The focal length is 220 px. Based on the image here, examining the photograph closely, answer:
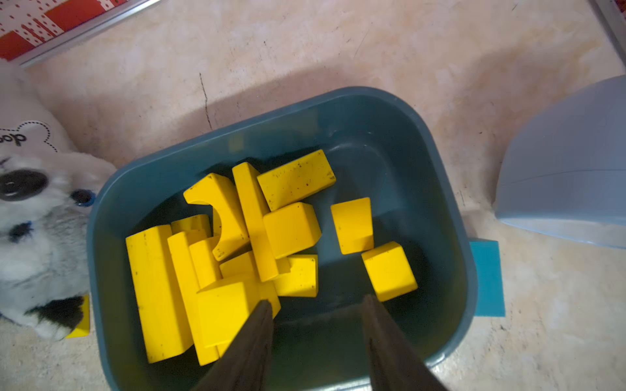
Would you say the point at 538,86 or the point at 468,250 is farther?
the point at 538,86

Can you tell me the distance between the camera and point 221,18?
23.9cm

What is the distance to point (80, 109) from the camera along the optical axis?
0.817ft

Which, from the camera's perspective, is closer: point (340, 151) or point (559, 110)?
point (559, 110)

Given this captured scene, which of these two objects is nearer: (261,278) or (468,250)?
(468,250)

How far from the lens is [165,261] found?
169 millimetres

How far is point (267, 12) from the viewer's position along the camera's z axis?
23.3 cm

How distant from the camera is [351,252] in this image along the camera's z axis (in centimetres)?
18.5

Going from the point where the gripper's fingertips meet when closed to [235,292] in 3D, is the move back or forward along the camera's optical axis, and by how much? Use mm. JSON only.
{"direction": "forward", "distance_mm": 39}

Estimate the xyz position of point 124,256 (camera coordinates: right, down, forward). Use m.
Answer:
(-0.150, 0.047, 0.172)

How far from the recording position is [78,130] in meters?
0.247

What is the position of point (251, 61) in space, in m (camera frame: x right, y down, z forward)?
(-0.067, -0.128, 0.229)

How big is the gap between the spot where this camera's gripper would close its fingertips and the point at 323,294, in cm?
10.4

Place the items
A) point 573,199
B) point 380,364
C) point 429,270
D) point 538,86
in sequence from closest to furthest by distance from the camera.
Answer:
point 380,364 → point 573,199 → point 429,270 → point 538,86

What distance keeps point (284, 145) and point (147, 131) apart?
0.543 feet

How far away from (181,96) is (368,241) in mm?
238

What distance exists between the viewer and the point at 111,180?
0.520 feet

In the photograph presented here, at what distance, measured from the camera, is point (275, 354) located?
0.167 meters

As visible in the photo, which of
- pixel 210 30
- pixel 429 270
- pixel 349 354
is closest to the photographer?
pixel 349 354

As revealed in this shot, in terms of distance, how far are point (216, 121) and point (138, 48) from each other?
132mm

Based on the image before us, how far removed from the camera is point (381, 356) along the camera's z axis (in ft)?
0.250

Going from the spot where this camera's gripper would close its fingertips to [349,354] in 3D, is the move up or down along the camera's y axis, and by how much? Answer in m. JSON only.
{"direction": "down", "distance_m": 0.050}

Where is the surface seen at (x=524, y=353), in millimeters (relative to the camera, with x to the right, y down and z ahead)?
(166, 120, 174)

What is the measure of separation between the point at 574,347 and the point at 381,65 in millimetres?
269

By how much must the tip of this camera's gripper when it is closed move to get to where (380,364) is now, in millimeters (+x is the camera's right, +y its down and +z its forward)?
(22, 6, -18)

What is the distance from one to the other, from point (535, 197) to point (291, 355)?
0.187 m

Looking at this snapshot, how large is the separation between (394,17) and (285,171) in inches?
7.01
